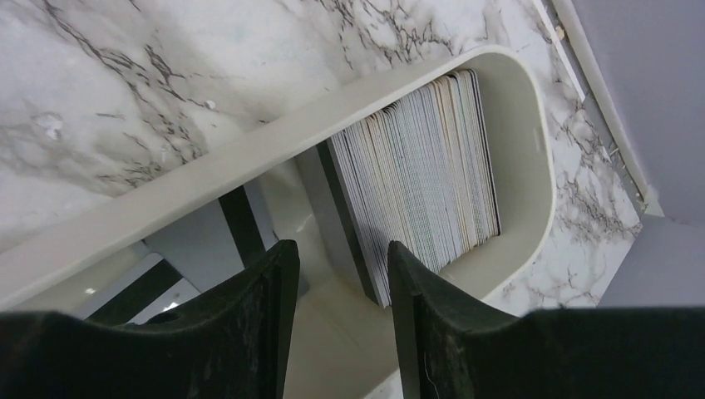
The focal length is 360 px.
Query: Give the depth of pixel (628, 191) relative to the camera.
Result: 36.0 centimeters.
Query: Which is the far one, pixel (282, 300) or pixel (216, 151)?
Result: Pixel (216, 151).
Query: Compare the depth of pixel (387, 134) and pixel (532, 170). Which is farther?
Result: Pixel (532, 170).
Query: Please compute the straight-line distance between pixel (532, 170) and pixel (387, 134).
Result: 7.4 centimeters.
Query: Pixel (549, 272) or pixel (232, 317): which one is farther away from the camera?
Result: Pixel (549, 272).
